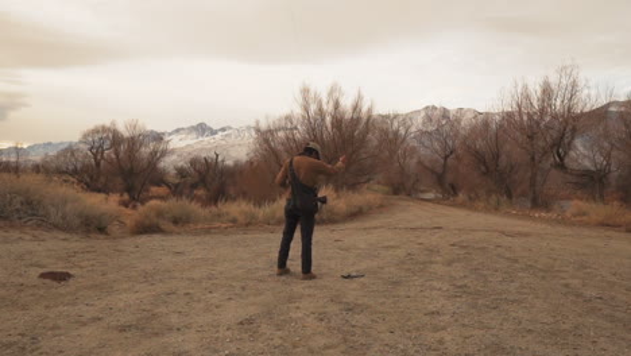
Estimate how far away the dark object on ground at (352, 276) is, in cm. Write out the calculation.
Edges: (340, 276), (364, 276)
Physical size ≈ 33.2 cm
Apparent size = 364 − 340 = 24 px
Focal length ≈ 440 px
Depth = focal length × physical size / apparent size = 440 × 33.2 / 24 = 608.7 cm
